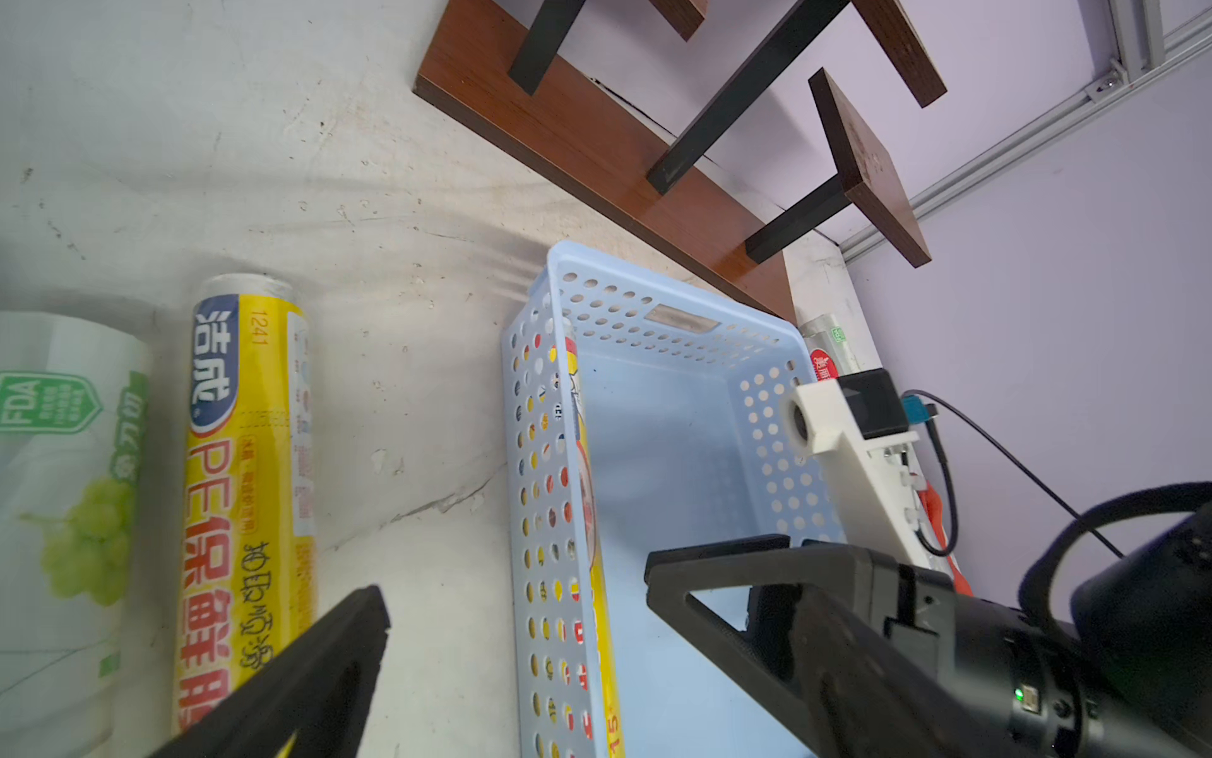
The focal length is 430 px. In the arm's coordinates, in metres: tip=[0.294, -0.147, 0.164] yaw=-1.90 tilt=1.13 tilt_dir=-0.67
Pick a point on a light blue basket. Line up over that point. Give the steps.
Light blue basket: at (688, 380)
Going straight down, the gripper lands at: (412, 634)
Error right in the picture ≈ 0.196 m
Error up in the picture ≈ 0.190 m
Picture right, in the arm's axes = (cos(yaw), sin(yaw)) = (cos(-1.90), sin(-1.90)) = (-0.323, -0.946)
Picture up, in the arm's axes = (-sin(yaw), cos(yaw)) = (0.946, -0.323)
Move = error right · picture right + error up · picture up = 0.196 · (-0.323, -0.946) + 0.190 · (0.946, -0.323) = (0.116, -0.247) m
Goal = tip + move = (0.294, -0.147) + (0.116, -0.247) = (0.410, -0.394) m
Length of the move = √(0.116² + (-0.247)²) = 0.273 m
Already lined up (within 0.02 m)? 0.273 ≥ 0.02, so no
